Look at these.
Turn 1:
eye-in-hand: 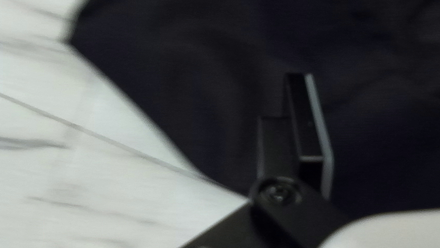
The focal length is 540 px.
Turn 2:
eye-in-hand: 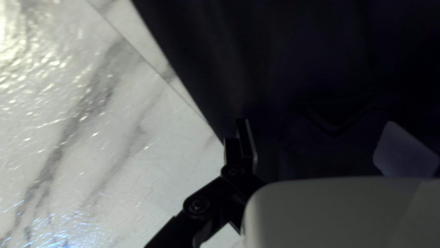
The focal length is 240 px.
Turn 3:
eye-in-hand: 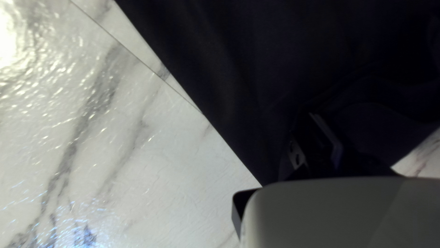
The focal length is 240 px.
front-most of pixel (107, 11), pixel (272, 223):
Pixel (272, 223).
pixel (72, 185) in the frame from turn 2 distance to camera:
166 millimeters.
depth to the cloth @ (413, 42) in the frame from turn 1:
228 millimeters.
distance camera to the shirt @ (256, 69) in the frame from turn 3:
178 millimeters.
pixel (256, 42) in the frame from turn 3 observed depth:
169 millimeters.
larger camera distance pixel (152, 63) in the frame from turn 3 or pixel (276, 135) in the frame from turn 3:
Pixel (276, 135) in the frame from turn 3.
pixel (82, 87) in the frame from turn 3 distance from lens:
156 millimeters.
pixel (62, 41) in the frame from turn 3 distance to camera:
141 millimeters.
